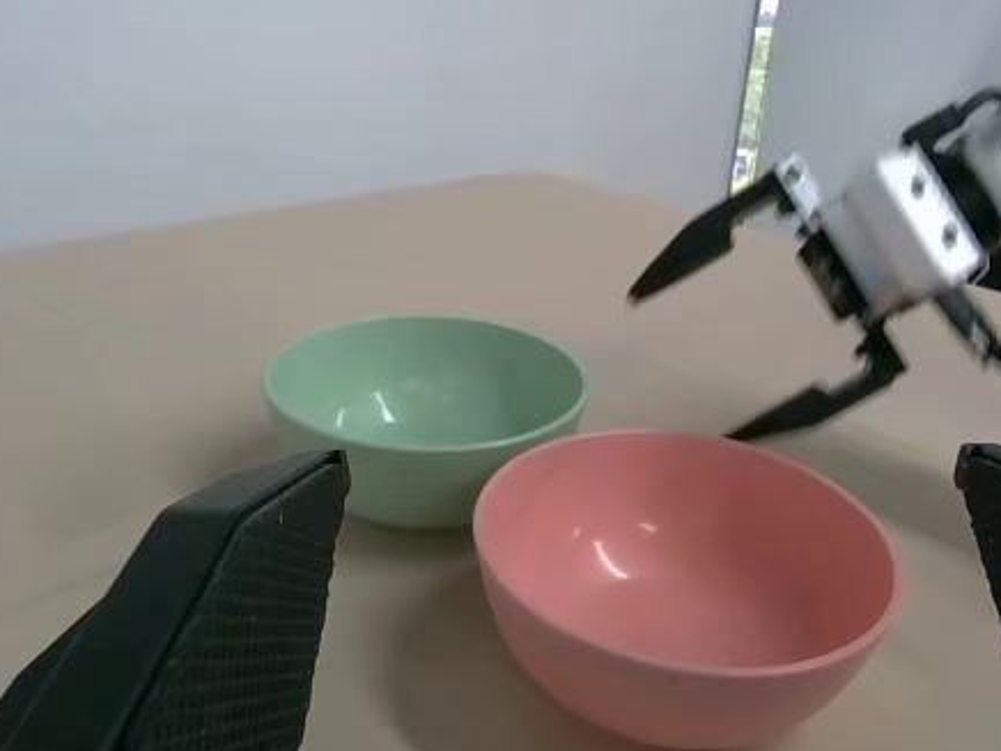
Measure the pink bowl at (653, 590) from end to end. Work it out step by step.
Physical size ≈ 12.0 cm
Opposite edges: (487, 590), (898, 590)
Size in the image = 898 - 487 = 411 px
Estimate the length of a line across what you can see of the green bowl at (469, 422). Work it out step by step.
Physical size ≈ 11.2 cm
Opposite edges: (276, 422), (577, 422)
Size in the image = 577 - 276 = 301 px
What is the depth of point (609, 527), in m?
0.337
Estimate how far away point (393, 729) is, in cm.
26.5
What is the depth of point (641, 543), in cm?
33.7
